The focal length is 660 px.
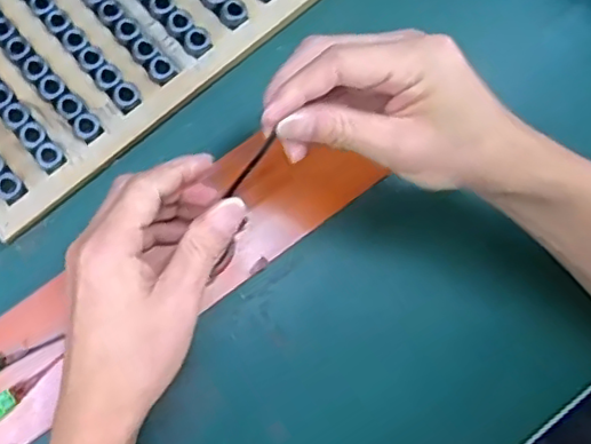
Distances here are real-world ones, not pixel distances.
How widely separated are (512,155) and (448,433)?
0.174 metres

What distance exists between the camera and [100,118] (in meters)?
0.407

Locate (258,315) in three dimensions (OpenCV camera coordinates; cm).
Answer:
(-2.6, 5.8, 43.5)

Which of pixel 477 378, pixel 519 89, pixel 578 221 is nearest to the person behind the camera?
pixel 578 221

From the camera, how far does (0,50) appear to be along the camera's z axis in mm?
395

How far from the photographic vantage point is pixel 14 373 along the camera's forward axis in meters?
0.380

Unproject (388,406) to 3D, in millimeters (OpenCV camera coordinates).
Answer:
(49, 109, 441)

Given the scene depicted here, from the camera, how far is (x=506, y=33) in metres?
0.572

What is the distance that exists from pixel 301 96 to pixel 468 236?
174 mm

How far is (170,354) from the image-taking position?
1.110 feet

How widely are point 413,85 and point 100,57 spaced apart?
0.643ft

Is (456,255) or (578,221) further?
(456,255)

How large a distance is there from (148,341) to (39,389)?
0.338ft

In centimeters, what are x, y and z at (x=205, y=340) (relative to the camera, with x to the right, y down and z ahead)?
(-5.9, 7.4, 42.5)

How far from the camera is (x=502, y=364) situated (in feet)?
1.473

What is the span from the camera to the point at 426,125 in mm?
347

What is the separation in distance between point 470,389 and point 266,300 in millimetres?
127

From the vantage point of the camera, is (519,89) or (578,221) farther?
(519,89)

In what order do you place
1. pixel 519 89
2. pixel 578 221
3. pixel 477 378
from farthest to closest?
pixel 519 89
pixel 477 378
pixel 578 221

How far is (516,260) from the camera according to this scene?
0.463m

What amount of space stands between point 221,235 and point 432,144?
0.373ft

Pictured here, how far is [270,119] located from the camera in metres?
0.341

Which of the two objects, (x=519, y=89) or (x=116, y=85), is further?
(x=519, y=89)
